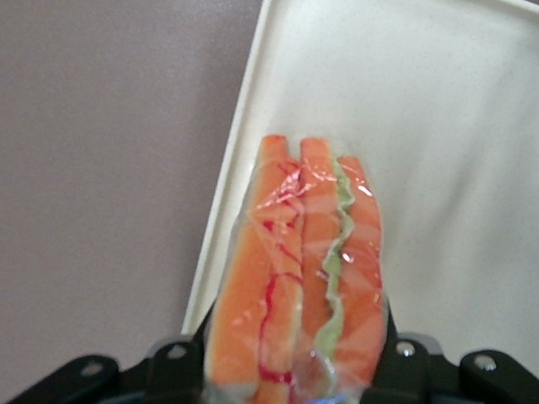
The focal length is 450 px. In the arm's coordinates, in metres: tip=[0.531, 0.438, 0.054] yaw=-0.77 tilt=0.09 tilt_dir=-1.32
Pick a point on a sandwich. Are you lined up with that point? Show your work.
Sandwich: at (303, 283)
Spot straight below the gripper: (305, 307)
Offset right in the picture ≈ 0.000 m
Offset up in the picture ≈ 0.023 m
Picture right, in the arm's axes = (cos(yaw), sin(yaw)) = (cos(-0.77), sin(-0.77)) = (0.718, -0.696)
Picture up, in the arm's axes = (-sin(yaw), cos(yaw)) = (0.696, 0.718)
Move = offset right × picture right + offset up × picture up = 0.000 × (0.718, -0.696) + 0.023 × (0.696, 0.718) = (0.016, 0.017) m
Target = tip + move = (0.531, 0.438) + (0.016, 0.017) = (0.547, 0.455) m
Distance to move = √(0.016² + 0.017²) = 0.023 m
Lined up (within 0.02 m)? 0.023 ≥ 0.02, so no
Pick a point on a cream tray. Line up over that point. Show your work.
Cream tray: at (490, 154)
Spot straight below the gripper: (305, 307)
Offset right in the picture ≈ 0.091 m
Offset up in the picture ≈ 0.041 m
Picture right, in the arm's axes = (cos(yaw), sin(yaw)) = (cos(-0.77), sin(-0.77)) = (0.718, -0.696)
Picture up, in the arm's axes = (-sin(yaw), cos(yaw)) = (0.696, 0.718)
Move = offset right × picture right + offset up × picture up = 0.091 × (0.718, -0.696) + 0.041 × (0.696, 0.718) = (0.094, -0.034) m
Target = tip + move = (0.531, 0.438) + (0.094, -0.034) = (0.625, 0.404) m
Distance to move = √(0.094² + (-0.034)²) = 0.100 m
Lined up before the move (within 0.02 m)? 0.100 ≥ 0.02, so no
